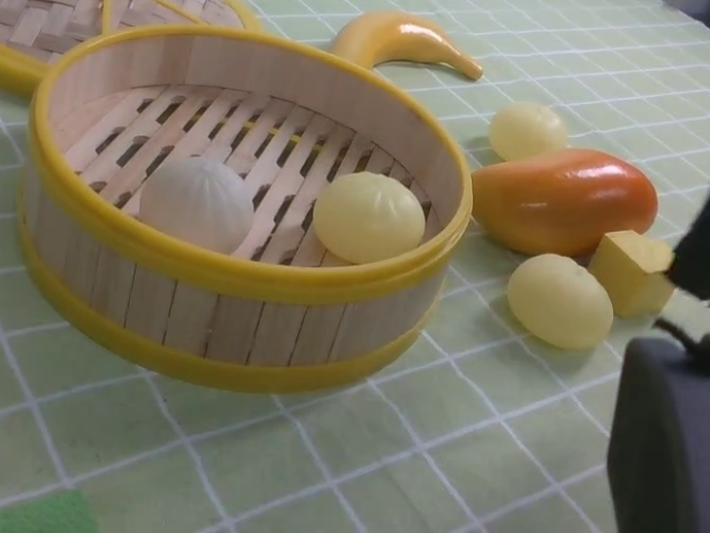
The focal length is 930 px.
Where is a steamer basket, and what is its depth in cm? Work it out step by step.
Position in the image: (268, 318)
Opposite edges: (25, 166), (451, 254)
Span in the image = sqrt((451 - 25)^2 + (254 - 166)^2) = 435 px
Real span: about 19.4 cm
Distance = focal length * real span / span in the image = 930 * 19.4 / 435 = 41.5 cm
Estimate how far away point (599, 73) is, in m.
0.822
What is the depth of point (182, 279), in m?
0.371
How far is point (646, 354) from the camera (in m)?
0.109
